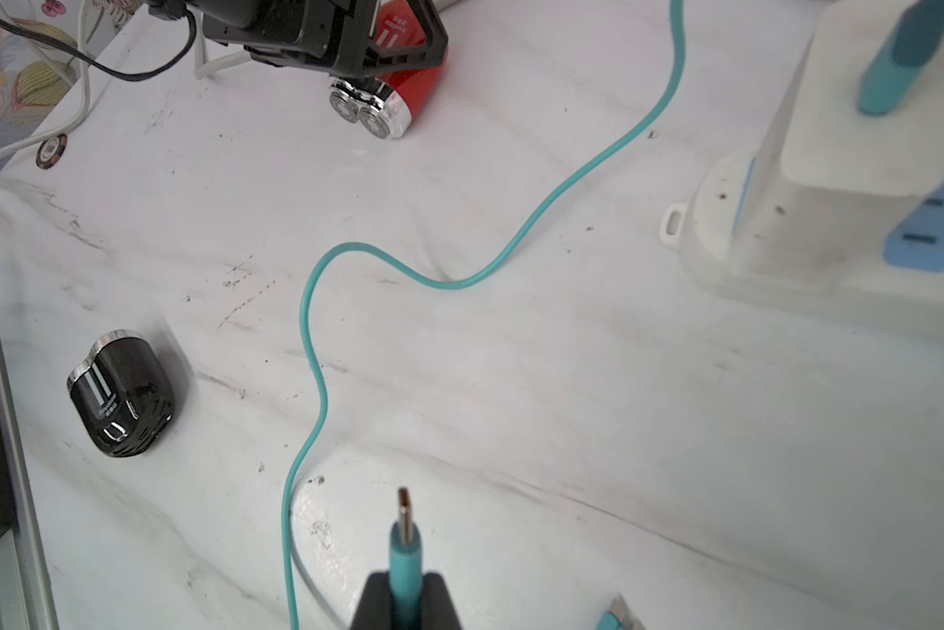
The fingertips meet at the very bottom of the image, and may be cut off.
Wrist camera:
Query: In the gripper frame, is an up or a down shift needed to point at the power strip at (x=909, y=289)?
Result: up
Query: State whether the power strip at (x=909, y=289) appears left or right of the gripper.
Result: right
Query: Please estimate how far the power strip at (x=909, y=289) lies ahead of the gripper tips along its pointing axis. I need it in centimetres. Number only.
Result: 7.5
